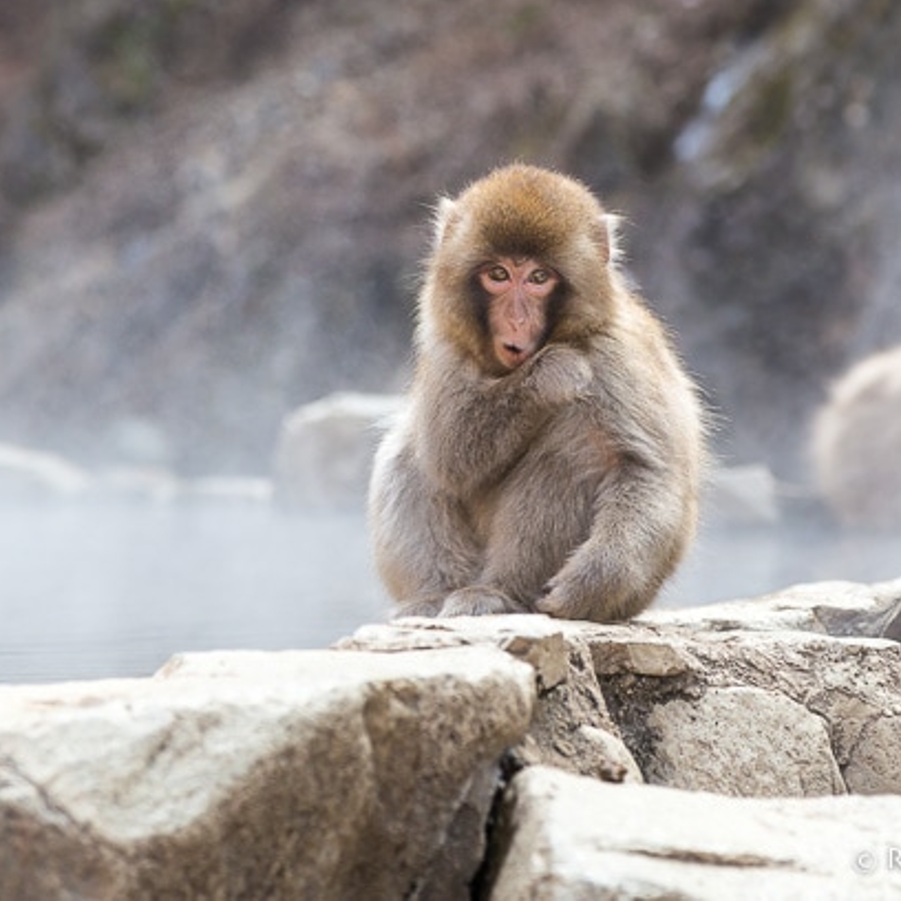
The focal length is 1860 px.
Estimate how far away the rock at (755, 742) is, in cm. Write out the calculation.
Endpoints: (639, 759), (841, 773)
True span ~ 32.7 cm
Span in the image = sqrt((841 - 639)**2 + (773 - 759)**2) = 202 px
Depth = focal length * true span / span in the image = 1860 * 32.7 / 202 = 301.1 cm
